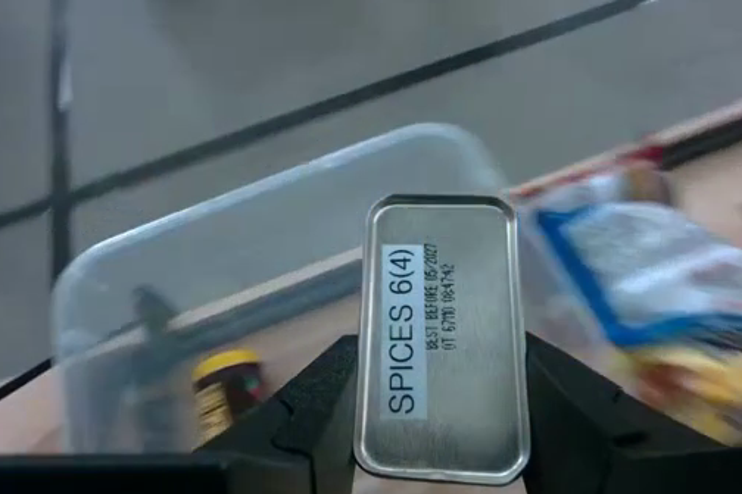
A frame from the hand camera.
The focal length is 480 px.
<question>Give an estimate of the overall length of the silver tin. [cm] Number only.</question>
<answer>5.7</answer>
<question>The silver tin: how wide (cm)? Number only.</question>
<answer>3.1</answer>
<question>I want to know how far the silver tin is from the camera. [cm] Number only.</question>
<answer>8.6</answer>
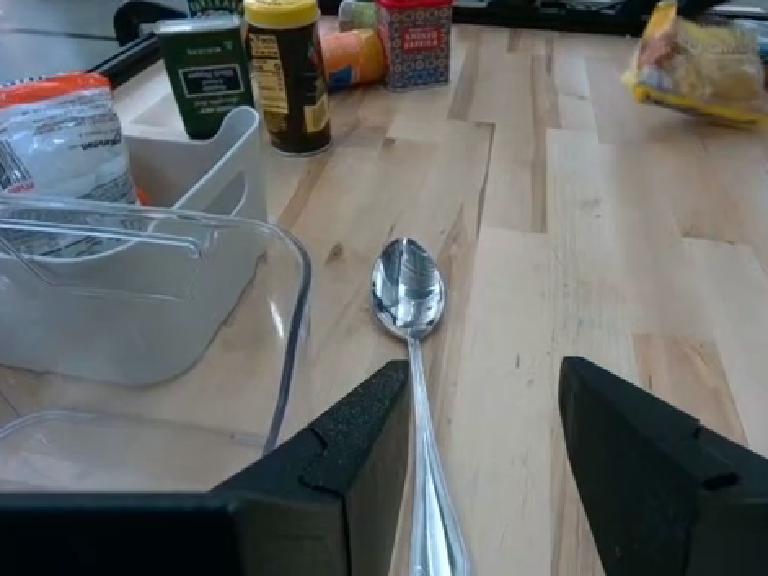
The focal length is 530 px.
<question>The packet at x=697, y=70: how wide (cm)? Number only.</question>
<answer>10.6</answer>
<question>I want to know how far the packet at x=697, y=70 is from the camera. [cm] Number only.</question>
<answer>44.0</answer>
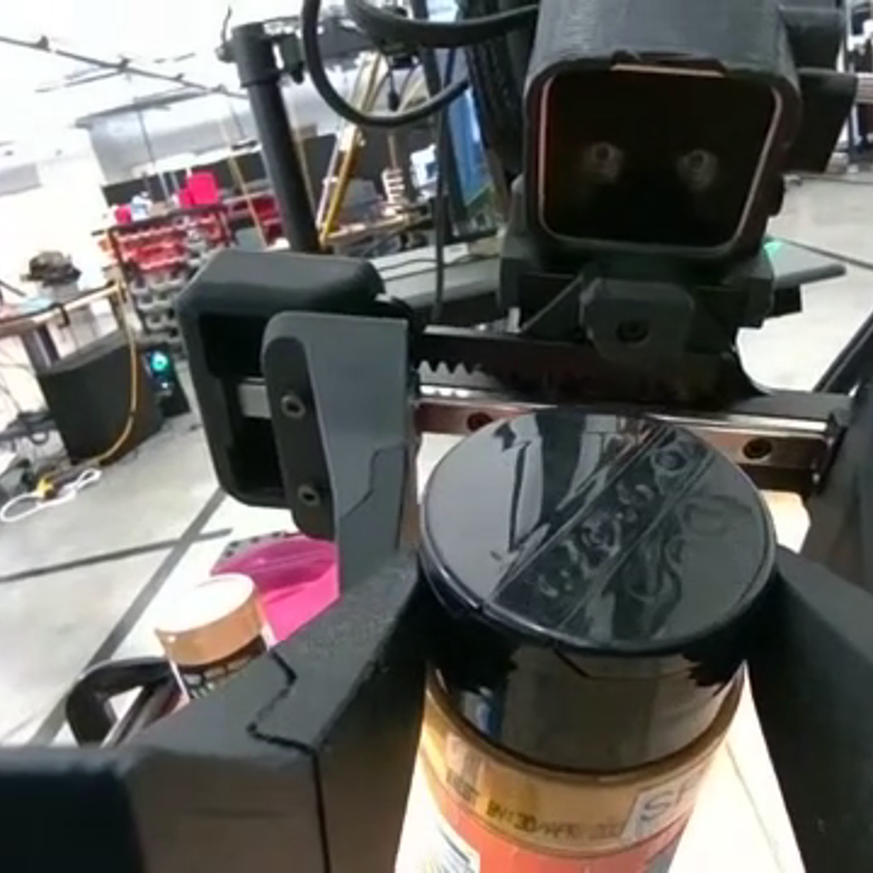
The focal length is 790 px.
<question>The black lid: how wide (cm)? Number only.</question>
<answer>3.6</answer>
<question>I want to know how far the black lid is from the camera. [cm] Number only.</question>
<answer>9.4</answer>
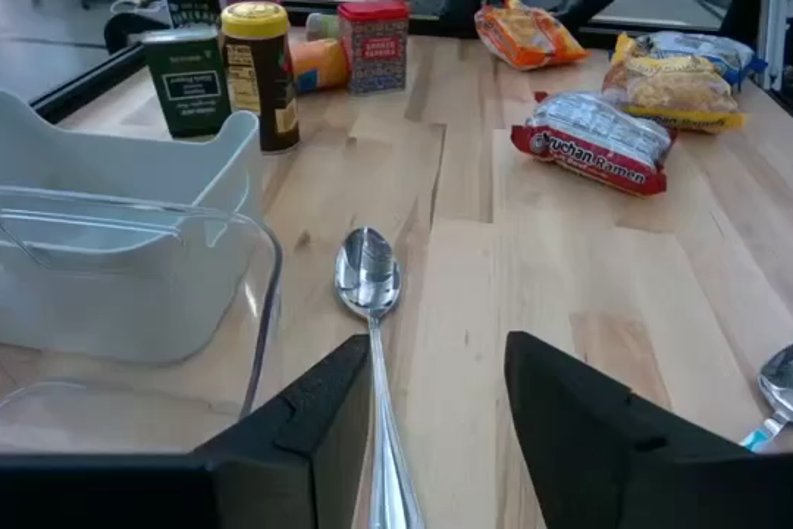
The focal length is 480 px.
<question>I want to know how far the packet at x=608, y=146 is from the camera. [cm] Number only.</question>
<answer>36.5</answer>
